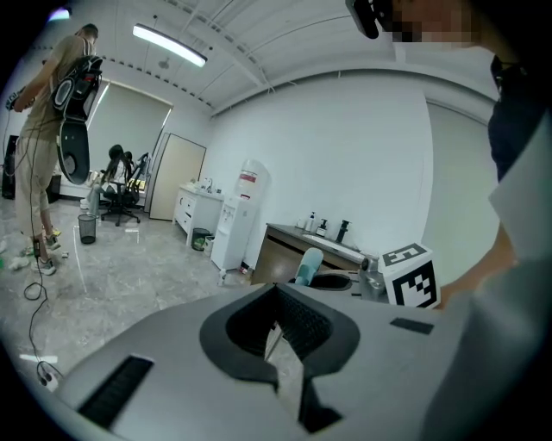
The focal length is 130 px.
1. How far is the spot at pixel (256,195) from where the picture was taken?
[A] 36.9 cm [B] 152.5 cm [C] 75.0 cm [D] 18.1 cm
[B] 152.5 cm
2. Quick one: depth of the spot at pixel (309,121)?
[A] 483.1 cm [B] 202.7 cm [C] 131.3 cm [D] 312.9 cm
[C] 131.3 cm
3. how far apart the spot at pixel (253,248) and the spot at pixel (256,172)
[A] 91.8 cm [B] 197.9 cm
[A] 91.8 cm
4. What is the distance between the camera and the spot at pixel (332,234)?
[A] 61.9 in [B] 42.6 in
[B] 42.6 in
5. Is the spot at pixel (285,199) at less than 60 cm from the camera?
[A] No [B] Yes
[A] No
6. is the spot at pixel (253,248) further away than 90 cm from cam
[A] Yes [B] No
[A] Yes
